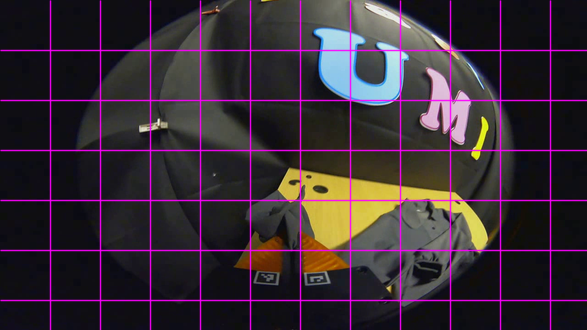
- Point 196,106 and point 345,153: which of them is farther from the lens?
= point 345,153
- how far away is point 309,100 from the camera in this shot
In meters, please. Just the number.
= 0.400
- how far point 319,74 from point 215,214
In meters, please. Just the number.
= 0.670
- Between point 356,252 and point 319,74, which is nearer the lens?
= point 356,252
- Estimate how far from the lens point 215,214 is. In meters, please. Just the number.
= 0.503
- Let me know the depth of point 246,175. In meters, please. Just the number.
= 0.553
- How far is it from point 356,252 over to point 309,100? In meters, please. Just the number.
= 0.473
